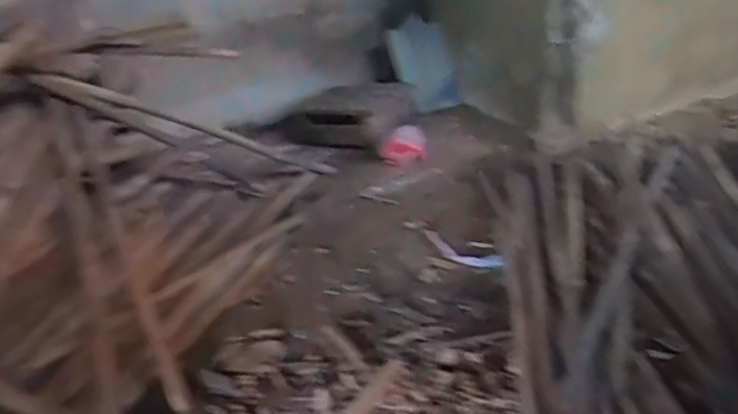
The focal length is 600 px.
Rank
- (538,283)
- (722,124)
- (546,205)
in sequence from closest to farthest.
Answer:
1. (538,283)
2. (546,205)
3. (722,124)

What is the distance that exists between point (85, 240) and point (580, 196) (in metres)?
0.974

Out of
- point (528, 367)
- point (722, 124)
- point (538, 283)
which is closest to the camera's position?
point (528, 367)

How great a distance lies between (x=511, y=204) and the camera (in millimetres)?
1331

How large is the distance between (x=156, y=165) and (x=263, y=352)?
0.511 m

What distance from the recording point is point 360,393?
0.861m

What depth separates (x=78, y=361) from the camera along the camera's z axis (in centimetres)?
90.7

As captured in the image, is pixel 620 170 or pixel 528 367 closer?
pixel 528 367

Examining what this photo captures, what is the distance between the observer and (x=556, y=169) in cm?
149.9

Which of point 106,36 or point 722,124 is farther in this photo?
point 722,124

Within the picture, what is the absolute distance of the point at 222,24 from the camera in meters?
2.052

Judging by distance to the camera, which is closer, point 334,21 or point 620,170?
point 620,170

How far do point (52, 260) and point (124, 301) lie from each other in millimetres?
138

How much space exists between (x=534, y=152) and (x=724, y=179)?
433mm

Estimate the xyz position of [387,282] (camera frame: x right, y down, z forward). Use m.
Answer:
(0.035, 0.141, 1.122)

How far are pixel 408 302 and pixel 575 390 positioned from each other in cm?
34.1

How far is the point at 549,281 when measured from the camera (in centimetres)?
105.7

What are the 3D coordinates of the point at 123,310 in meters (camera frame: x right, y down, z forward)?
(-0.366, 0.154, 0.893)

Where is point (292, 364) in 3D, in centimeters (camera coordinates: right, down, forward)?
(-12.3, 25.2, 95.6)

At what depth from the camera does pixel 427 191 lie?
150.1 cm

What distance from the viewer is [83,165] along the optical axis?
1.063 meters

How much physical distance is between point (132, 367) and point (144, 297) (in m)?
0.132

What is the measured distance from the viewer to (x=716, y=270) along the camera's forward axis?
40.56 inches
